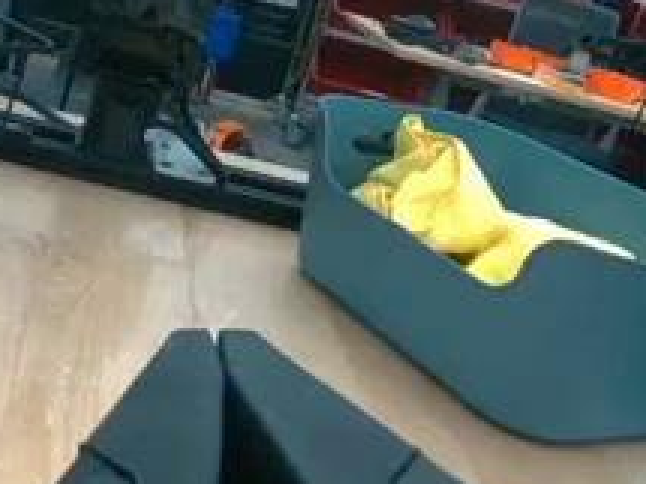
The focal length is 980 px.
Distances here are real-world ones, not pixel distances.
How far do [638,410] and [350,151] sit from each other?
252mm

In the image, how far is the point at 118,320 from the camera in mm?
528

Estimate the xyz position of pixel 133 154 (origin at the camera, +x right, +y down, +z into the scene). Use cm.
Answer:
(-14.8, -6.8, 74.3)

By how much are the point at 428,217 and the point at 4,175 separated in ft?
0.98

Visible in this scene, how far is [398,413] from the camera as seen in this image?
1.762ft

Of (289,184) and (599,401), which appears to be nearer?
(599,401)

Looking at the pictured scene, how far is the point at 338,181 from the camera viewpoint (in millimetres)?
692

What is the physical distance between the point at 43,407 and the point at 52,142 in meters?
0.34

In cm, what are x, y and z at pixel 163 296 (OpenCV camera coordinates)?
(-9.6, 3.2, 57.6)

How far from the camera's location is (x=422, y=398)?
0.56 meters

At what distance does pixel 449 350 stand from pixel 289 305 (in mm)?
112

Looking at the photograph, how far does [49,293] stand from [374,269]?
0.20 m

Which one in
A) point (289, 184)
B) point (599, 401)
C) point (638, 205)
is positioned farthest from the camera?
point (289, 184)

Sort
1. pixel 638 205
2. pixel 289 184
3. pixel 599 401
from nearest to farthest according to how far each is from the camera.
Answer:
pixel 599 401 → pixel 638 205 → pixel 289 184

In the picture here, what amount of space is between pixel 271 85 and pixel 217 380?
3.74 m

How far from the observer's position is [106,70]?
72.2 centimetres

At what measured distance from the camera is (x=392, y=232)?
59.5 centimetres

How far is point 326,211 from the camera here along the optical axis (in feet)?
2.13

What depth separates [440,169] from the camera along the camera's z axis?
644 millimetres

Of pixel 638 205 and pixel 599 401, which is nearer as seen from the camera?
pixel 599 401

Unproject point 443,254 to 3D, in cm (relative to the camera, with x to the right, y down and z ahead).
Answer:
(6.3, 0.6, 56.3)

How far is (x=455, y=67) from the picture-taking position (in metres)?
3.10
